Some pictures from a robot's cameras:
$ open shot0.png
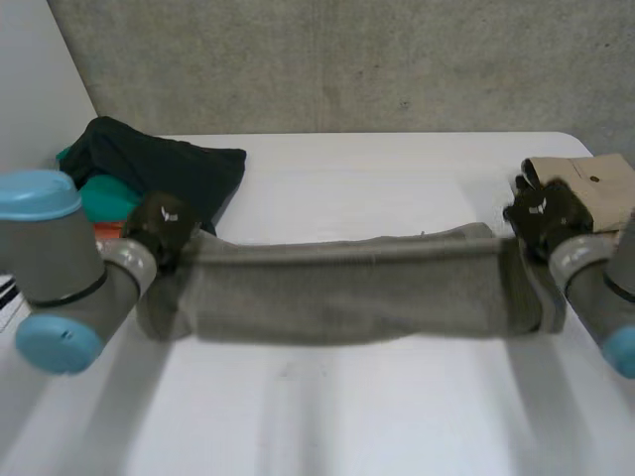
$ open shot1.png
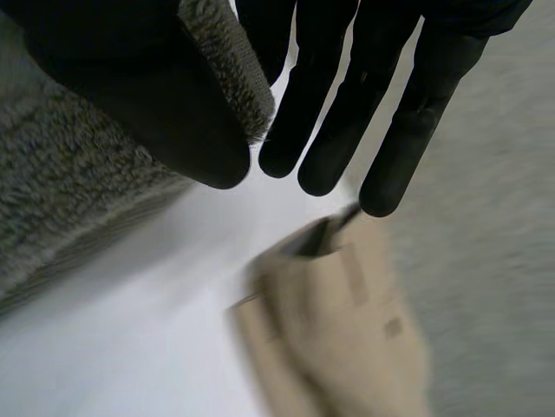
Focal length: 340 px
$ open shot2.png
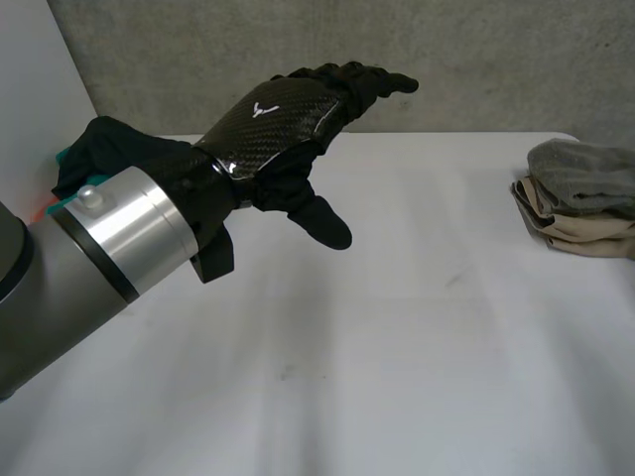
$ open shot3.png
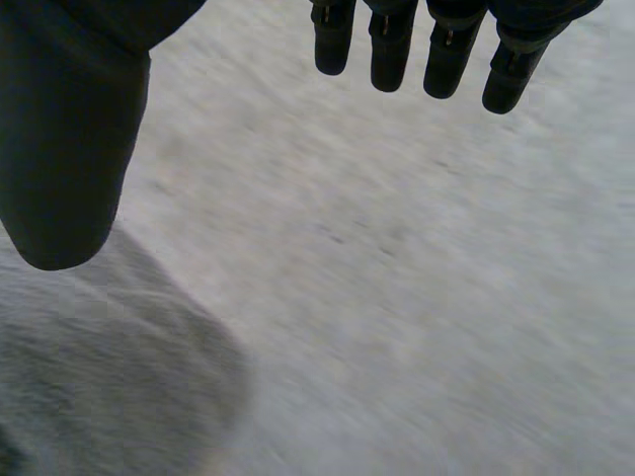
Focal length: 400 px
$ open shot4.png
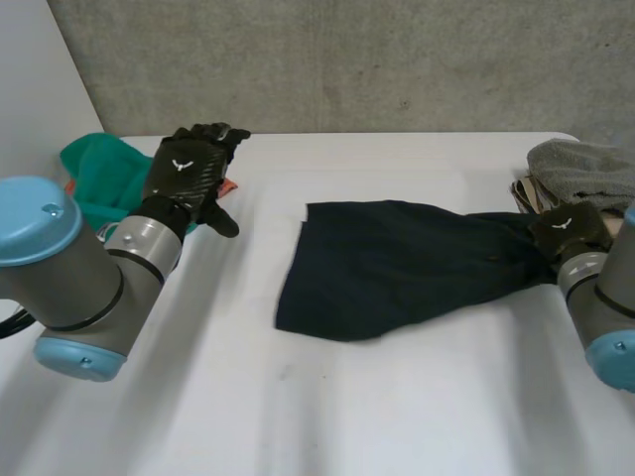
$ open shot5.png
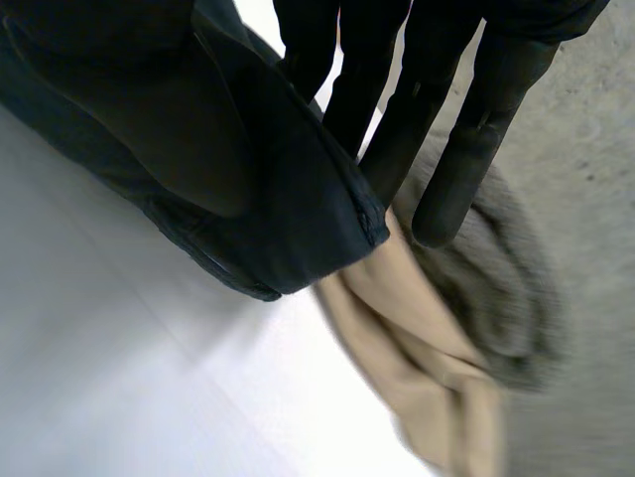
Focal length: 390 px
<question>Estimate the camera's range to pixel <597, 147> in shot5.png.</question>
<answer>Somewhere near 55.5 cm.</answer>
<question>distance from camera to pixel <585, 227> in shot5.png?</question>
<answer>Estimated at 60.7 cm.</answer>
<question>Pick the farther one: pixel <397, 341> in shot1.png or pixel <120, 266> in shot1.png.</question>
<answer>Pixel <397, 341> in shot1.png is deeper.</answer>
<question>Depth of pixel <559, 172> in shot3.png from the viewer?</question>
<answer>57.1 cm.</answer>
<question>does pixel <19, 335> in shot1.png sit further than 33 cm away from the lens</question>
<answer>No</answer>
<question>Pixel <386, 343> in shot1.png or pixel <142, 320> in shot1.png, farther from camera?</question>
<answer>pixel <386, 343> in shot1.png</answer>
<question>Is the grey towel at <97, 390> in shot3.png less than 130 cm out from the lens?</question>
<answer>Yes</answer>
